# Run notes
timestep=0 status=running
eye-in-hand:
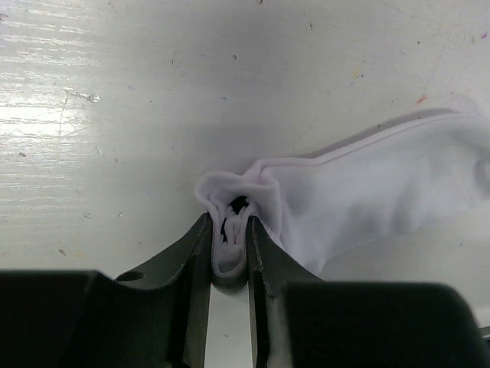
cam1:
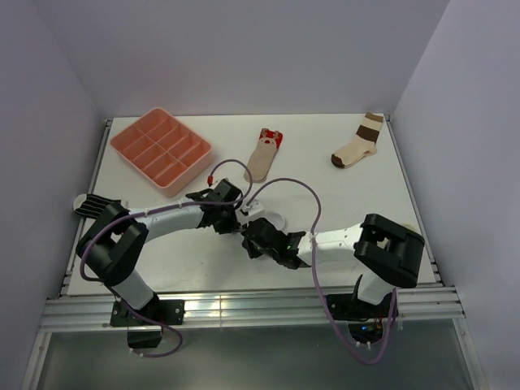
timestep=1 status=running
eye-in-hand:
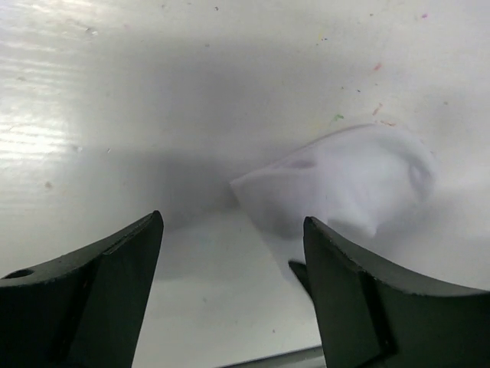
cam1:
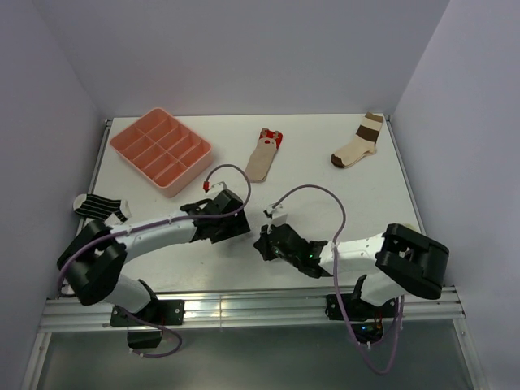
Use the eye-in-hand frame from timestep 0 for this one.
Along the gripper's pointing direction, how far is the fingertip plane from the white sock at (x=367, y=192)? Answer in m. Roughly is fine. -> About 0.03 meters.
